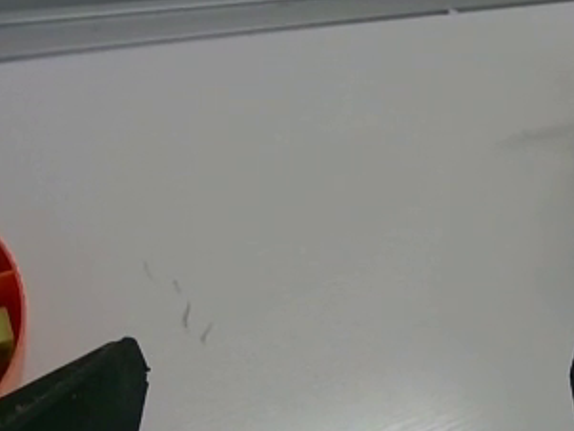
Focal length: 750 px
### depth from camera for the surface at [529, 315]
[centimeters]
57.5 centimeters

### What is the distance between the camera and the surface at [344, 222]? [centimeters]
57.1 centimeters

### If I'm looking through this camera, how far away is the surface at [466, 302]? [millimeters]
565 millimeters

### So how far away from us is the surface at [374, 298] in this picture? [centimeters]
54.4 centimeters

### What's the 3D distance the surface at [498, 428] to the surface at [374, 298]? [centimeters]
13.0 centimeters

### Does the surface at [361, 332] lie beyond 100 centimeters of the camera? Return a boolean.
false

